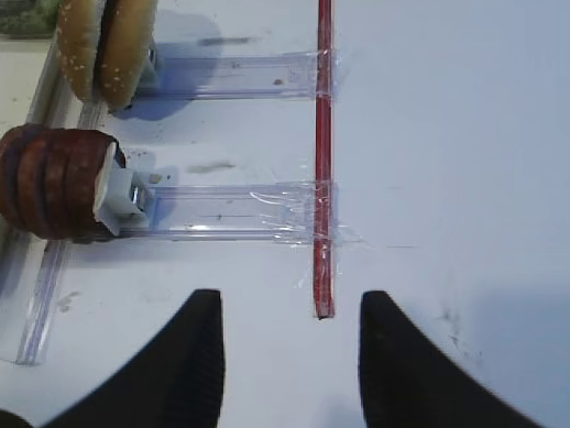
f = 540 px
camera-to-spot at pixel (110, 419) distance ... 7.3 centimeters
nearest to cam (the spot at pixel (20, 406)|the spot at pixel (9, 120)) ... the spot at pixel (20, 406)
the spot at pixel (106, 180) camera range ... 29.0 centimeters
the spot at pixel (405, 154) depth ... 34.6 centimeters
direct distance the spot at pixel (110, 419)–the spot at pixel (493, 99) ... 34.4 centimeters
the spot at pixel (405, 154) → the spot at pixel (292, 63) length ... 11.0 centimeters
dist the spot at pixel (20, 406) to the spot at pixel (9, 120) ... 19.5 centimeters
